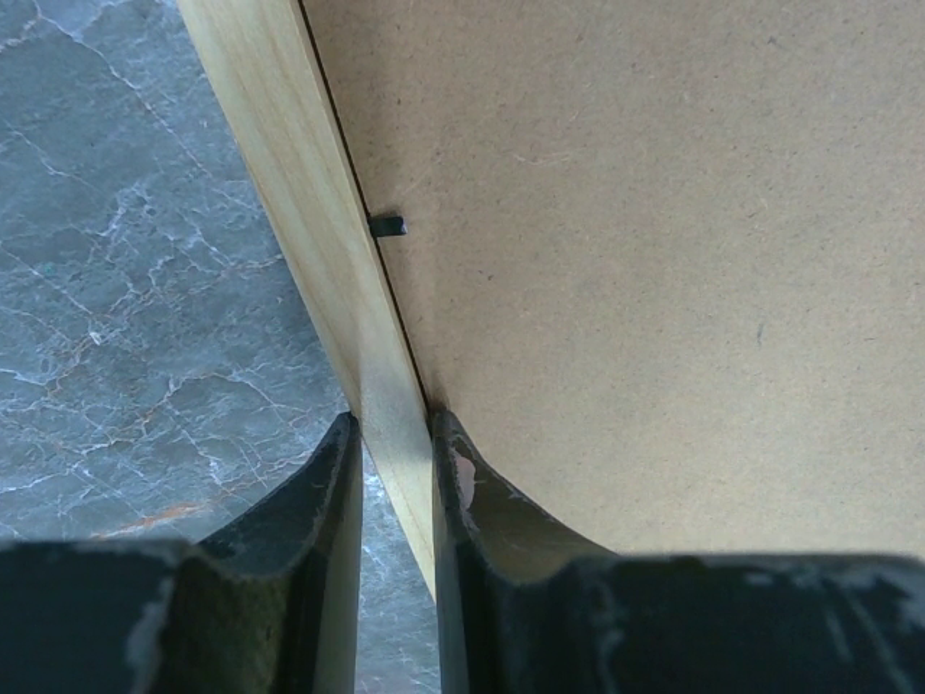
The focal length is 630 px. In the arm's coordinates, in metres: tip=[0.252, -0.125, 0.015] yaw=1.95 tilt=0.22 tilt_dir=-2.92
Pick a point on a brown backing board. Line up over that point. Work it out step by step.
Brown backing board: at (691, 180)
Going straight down, the gripper lands at: (397, 421)
Offset right in the picture ≈ 0.057 m
Offset up in the picture ≈ 0.058 m
Picture right, in the arm's axes = (cos(yaw), sin(yaw)) = (cos(1.95), sin(1.95)) = (-0.370, 0.929)
Picture up, in the arm's axes = (-sin(yaw), cos(yaw)) = (-0.929, -0.370)
Move = offset right × picture right + offset up × picture up = 0.057 × (-0.370, 0.929) + 0.058 × (-0.929, -0.370) = (-0.075, 0.031) m
Target = tip + move = (0.252, -0.125) + (-0.075, 0.031) = (0.177, -0.094) m
Length of the move = √((-0.075)² + 0.031²) = 0.081 m
Already lined up (within 0.02 m)? 0.081 ≥ 0.02, so no
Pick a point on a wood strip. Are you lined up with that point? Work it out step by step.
Wood strip: at (249, 32)
Going straight down, the gripper lands at: (397, 421)
Offset right in the picture ≈ -0.022 m
Offset up in the picture ≈ 0.086 m
Picture right, in the arm's axes = (cos(yaw), sin(yaw)) = (cos(1.95), sin(1.95)) = (-0.370, 0.929)
Picture up, in the arm's axes = (-sin(yaw), cos(yaw)) = (-0.929, -0.370)
Move = offset right × picture right + offset up × picture up = -0.022 × (-0.370, 0.929) + 0.086 × (-0.929, -0.370) = (-0.072, -0.052) m
Target = tip + move = (0.252, -0.125) + (-0.072, -0.052) = (0.180, -0.177) m
Length of the move = √((-0.072)² + (-0.052)²) = 0.089 m
Lined up (within 0.02 m)? 0.089 ≥ 0.02, so no
